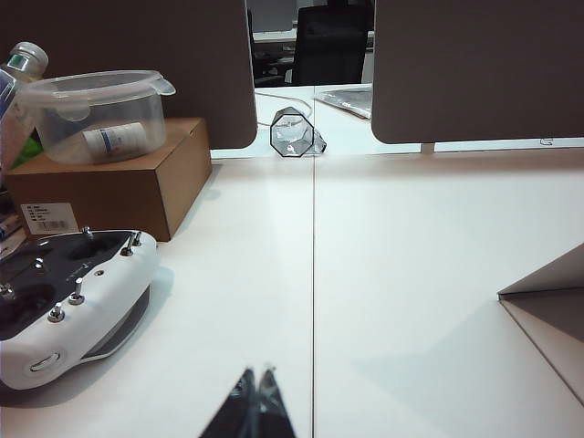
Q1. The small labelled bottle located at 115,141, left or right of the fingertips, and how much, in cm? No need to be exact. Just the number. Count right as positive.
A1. -20

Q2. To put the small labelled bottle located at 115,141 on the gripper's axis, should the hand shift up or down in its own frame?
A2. down

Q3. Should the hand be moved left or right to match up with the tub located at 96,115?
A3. left

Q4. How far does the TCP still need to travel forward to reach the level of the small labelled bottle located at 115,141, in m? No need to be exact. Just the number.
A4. 0.38

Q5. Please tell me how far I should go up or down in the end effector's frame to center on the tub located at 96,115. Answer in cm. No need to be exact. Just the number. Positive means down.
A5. 4

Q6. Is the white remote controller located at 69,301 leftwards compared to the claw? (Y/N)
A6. Y.

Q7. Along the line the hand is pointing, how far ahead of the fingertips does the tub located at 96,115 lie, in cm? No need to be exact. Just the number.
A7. 38

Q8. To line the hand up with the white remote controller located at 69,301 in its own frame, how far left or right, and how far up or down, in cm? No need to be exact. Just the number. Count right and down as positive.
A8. [-15, 11]

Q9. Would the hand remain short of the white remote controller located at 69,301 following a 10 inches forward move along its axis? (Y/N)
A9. N.

